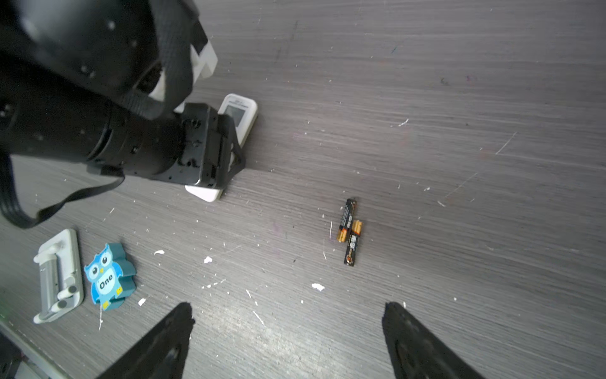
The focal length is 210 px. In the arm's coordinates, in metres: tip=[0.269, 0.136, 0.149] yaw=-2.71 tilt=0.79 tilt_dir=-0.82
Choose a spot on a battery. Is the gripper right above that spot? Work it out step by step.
Battery: at (356, 226)
Going straight down, the gripper lands at: (326, 279)
Gap right in the picture ≈ 0.035 m
Gap up in the picture ≈ 0.049 m
Picture right, in the arm's axes = (cos(yaw), sin(yaw)) = (cos(-2.71), sin(-2.71)) = (-0.908, -0.418)
Picture up, in the arm's axes = (-sin(yaw), cos(yaw)) = (0.418, -0.908)
Move = gap right * picture right + gap up * picture up = 0.035 * (-0.908, -0.418) + 0.049 * (0.418, -0.908) = (-0.011, -0.059) m
Goal = tip + move = (0.269, 0.136) + (-0.011, -0.059) = (0.258, 0.077) m
Distance to move = sqrt((-0.011)^2 + (-0.059)^2) = 0.060 m
Lined up (within 0.02 m)? 0.060 >= 0.02, so no
